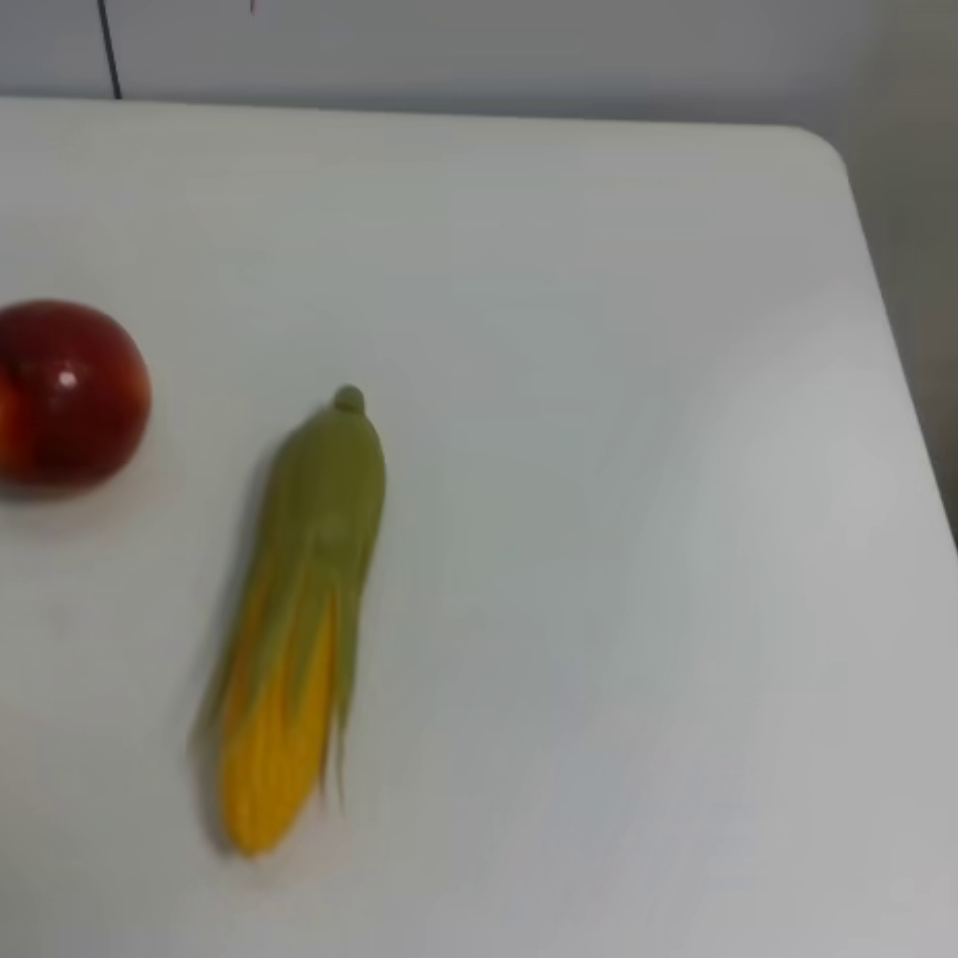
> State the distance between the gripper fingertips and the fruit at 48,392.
Roughly 395 mm.
